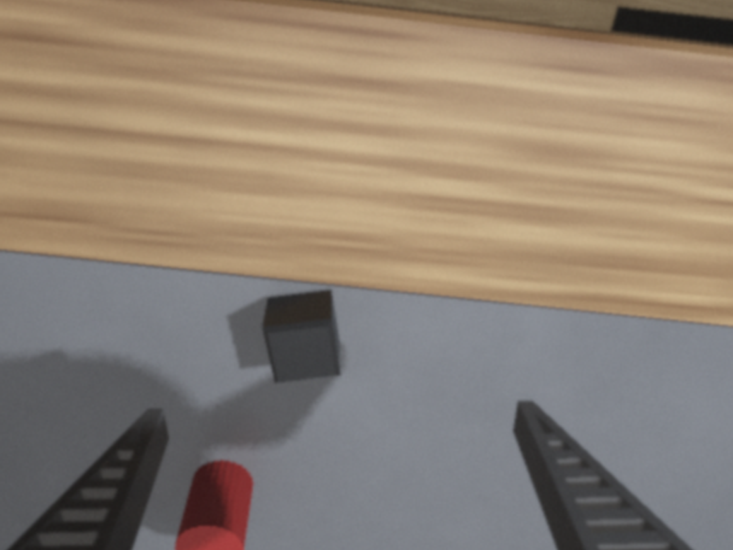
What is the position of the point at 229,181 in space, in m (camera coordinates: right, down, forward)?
(-0.040, -0.027, 0.167)

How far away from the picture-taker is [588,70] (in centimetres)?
15.9

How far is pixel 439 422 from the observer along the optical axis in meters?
0.211

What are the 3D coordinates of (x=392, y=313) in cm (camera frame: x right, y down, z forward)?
(0.8, 1.2, 18.9)

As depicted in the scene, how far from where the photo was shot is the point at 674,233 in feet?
0.601

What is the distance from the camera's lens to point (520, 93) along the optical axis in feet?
0.527

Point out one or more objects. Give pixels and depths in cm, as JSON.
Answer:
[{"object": "block", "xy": [301, 337], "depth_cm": 16.7}, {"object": "cap", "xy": [216, 516], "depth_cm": 19.2}]

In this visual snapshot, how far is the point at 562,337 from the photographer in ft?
0.646

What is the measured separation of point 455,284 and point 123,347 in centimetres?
11.0

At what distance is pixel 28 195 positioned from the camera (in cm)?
16.5

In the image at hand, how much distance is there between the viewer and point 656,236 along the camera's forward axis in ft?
0.602

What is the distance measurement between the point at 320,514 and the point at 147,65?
17.4 centimetres

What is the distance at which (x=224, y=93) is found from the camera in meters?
0.156

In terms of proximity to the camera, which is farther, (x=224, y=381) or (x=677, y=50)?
(x=224, y=381)

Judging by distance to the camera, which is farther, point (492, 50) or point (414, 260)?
point (414, 260)

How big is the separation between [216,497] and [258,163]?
116 millimetres

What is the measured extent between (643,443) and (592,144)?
120 millimetres

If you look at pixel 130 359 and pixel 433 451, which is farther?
pixel 433 451
